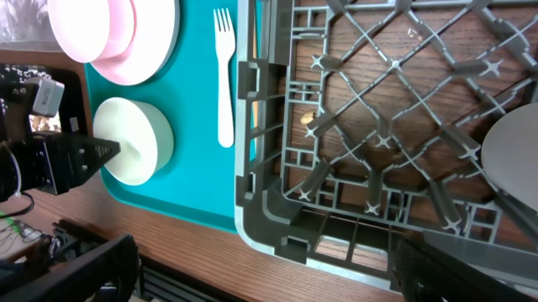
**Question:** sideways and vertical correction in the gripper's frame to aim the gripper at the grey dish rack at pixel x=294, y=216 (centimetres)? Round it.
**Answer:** 3 centimetres to the right; 11 centimetres down.

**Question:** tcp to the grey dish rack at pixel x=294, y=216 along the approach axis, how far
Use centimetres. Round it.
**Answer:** 16 centimetres.

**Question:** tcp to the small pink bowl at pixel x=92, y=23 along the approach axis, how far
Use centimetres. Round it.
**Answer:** 30 centimetres.

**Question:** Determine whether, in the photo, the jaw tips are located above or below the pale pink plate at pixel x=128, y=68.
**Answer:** Below.

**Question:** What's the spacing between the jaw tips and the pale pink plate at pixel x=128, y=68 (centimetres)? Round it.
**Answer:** 38 centimetres.

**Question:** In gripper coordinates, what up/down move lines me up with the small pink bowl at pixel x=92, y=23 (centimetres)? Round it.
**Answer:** 7 centimetres up.

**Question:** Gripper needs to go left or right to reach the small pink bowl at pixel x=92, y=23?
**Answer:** Left.

